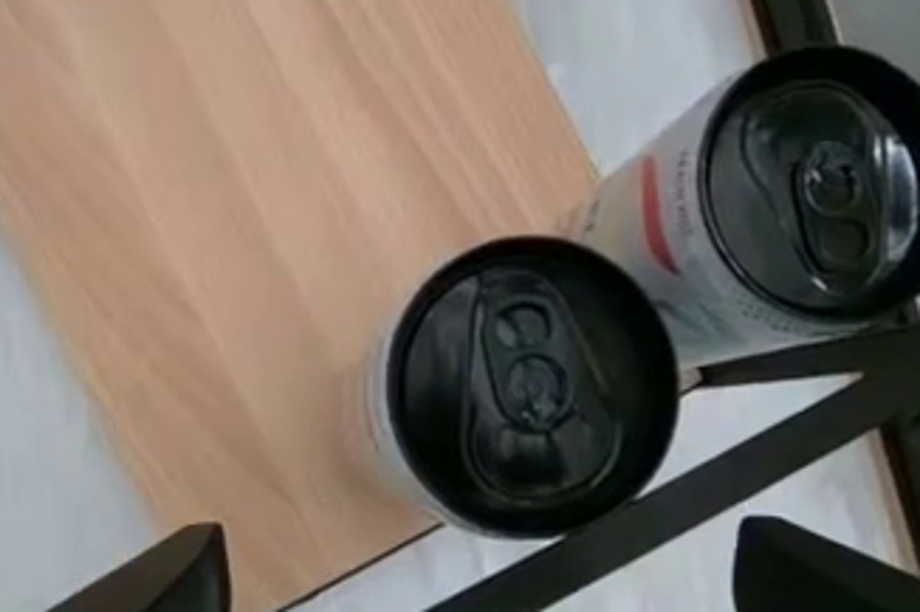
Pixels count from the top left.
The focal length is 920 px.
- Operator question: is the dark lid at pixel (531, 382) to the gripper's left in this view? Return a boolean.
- false
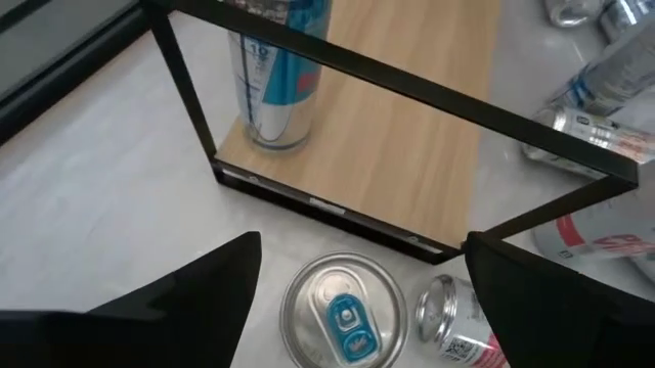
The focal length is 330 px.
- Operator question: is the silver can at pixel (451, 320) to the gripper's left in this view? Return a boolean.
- false
